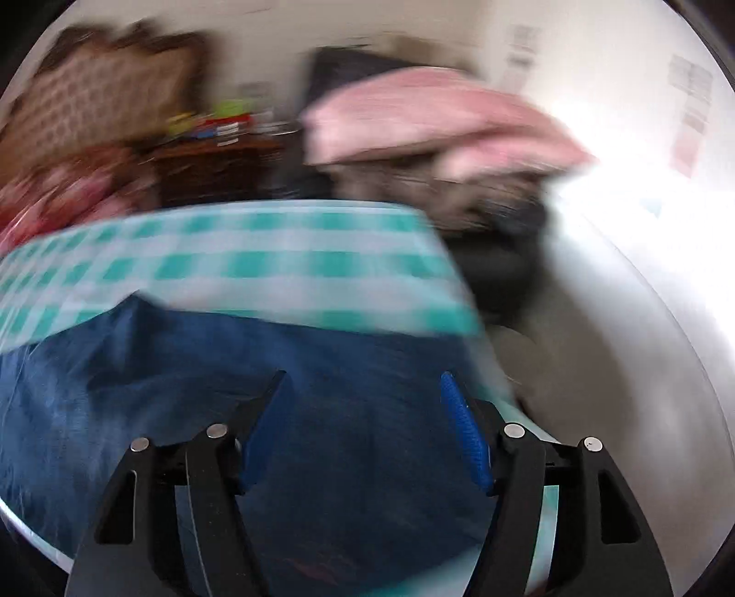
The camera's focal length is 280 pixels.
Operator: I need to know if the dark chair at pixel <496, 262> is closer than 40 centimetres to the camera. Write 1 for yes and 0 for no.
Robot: 0
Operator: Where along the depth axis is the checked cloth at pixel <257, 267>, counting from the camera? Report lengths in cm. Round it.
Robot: 33 centimetres
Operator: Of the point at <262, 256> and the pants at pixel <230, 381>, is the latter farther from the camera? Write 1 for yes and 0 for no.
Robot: 0
